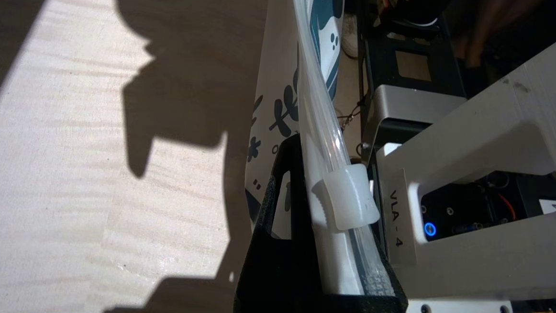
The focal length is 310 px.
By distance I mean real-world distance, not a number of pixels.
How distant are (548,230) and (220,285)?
0.202 m

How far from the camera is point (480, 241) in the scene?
9.25 inches

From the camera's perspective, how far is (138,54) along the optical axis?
8.93 inches

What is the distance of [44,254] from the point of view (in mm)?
164

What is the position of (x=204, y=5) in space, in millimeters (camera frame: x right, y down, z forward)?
(-63, -129, 264)

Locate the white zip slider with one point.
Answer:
(348,197)

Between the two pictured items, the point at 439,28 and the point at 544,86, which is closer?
the point at 544,86

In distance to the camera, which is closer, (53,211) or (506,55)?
(53,211)

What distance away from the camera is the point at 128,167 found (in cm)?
19.4

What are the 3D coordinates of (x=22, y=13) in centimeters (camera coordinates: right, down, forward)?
(-17.8, -10.0, 21.3)

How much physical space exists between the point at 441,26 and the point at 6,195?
22.59 inches

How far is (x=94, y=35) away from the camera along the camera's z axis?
222 millimetres

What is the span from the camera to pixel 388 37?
0.474 metres

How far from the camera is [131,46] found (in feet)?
0.748

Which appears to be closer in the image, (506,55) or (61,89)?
(61,89)

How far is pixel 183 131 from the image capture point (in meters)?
0.214

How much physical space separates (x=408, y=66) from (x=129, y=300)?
45.9cm

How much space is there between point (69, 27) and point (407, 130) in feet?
1.235
